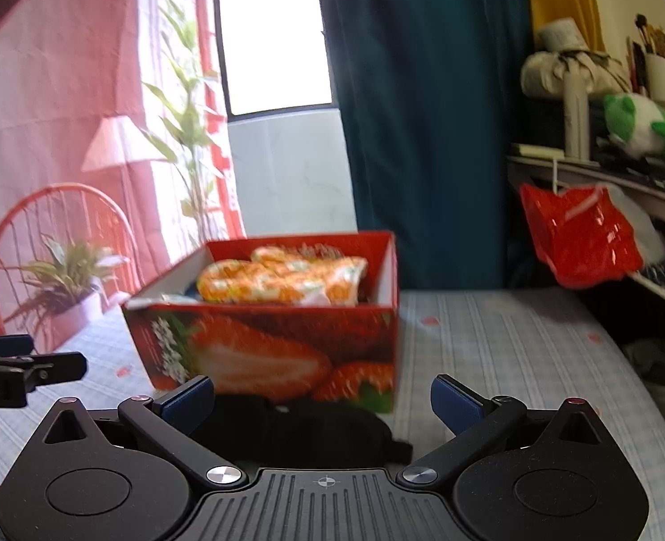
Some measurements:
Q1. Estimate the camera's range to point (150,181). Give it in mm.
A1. around 758 millimeters

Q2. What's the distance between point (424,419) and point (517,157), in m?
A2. around 0.442 meters

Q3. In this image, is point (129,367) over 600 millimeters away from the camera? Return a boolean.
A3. false

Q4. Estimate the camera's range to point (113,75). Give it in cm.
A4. around 57.3 centimeters

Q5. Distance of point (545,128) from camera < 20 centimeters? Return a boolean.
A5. false

